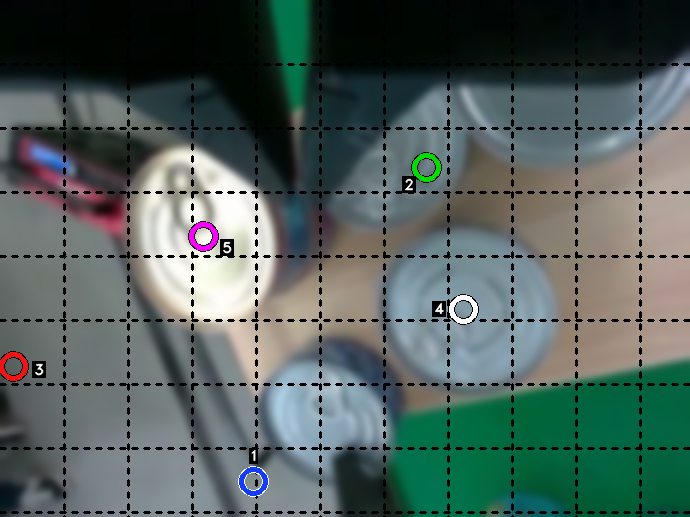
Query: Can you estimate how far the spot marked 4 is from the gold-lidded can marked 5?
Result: about 13.1 centimetres
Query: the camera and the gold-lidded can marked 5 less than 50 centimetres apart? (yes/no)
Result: yes
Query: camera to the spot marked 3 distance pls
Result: about 202.7 centimetres
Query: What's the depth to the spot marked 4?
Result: about 23.4 centimetres
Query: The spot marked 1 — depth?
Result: about 169.0 centimetres
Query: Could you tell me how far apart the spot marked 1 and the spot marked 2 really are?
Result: about 174.0 centimetres
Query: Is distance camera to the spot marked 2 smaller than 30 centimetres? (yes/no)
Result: yes
